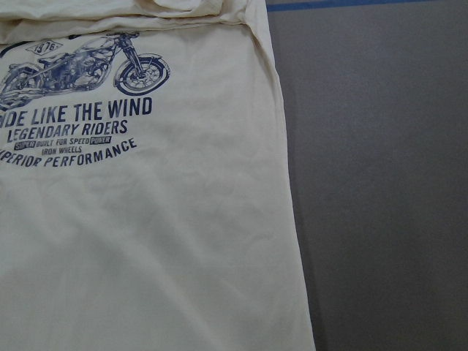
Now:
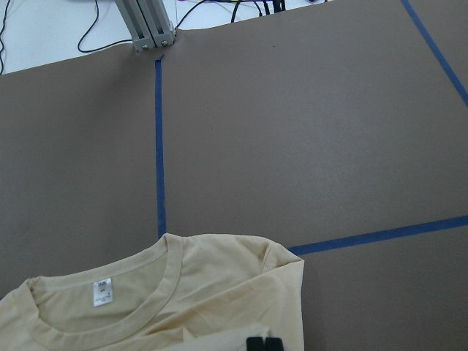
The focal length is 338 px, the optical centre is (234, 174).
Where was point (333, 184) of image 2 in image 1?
out of view
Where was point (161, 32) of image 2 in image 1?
out of view
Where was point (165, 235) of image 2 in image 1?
out of view
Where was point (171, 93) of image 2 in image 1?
out of view
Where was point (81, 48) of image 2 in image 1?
out of view
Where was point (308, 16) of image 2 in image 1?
out of view
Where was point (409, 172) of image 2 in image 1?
out of view
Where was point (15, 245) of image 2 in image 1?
out of view
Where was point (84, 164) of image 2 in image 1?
out of view
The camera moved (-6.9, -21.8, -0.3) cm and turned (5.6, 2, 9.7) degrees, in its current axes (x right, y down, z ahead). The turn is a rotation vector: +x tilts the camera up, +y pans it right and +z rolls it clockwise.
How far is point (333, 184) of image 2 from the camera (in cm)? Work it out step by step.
Match in image 1: out of view, so can't triangulate
Depth ~ 39.1 cm
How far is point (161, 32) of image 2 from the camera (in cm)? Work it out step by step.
Match in image 1: out of view, so can't triangulate
Depth ~ 53.9 cm
